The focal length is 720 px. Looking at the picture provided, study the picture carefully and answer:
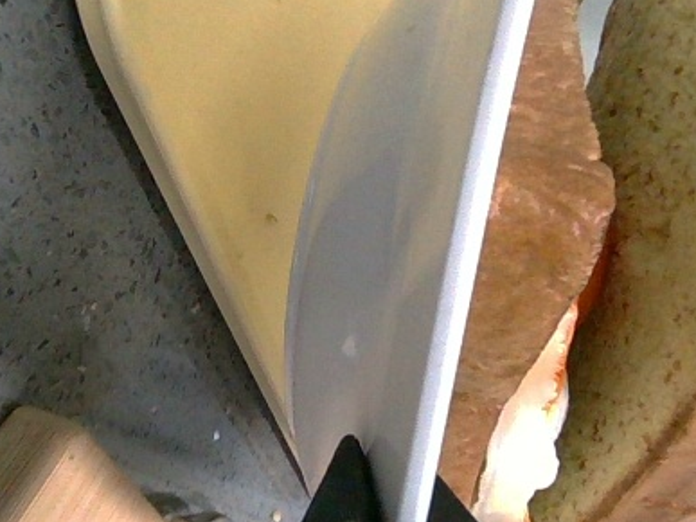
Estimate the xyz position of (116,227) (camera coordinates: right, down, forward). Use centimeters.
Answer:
(-4.9, -0.7, 15.1)

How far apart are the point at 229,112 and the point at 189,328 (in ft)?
0.187

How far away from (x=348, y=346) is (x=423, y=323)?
1.07 inches

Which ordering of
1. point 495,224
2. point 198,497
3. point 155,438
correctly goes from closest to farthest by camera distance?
point 495,224 < point 155,438 < point 198,497

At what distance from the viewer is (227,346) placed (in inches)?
8.30

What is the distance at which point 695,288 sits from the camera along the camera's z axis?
0.328 ft

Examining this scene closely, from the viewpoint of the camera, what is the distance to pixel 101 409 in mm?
157

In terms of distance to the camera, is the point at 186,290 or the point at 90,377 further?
the point at 186,290

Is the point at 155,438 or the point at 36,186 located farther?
the point at 155,438

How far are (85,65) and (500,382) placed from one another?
0.094 m

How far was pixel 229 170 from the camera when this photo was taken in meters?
0.177

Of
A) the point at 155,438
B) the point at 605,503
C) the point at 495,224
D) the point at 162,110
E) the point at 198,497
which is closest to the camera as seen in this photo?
the point at 495,224

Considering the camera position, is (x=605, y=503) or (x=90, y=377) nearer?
(x=605, y=503)

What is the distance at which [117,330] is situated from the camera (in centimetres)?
15.9

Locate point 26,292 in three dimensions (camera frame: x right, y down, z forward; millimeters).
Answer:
(-60, 6, 130)

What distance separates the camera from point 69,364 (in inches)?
5.69

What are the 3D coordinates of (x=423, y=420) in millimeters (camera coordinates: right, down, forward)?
(7, 16, 70)

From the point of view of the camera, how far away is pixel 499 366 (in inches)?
3.75

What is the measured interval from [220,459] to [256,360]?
4.2cm

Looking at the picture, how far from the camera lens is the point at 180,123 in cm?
14.9

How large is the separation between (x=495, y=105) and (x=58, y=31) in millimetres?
89

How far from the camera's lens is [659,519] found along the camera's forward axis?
0.118m
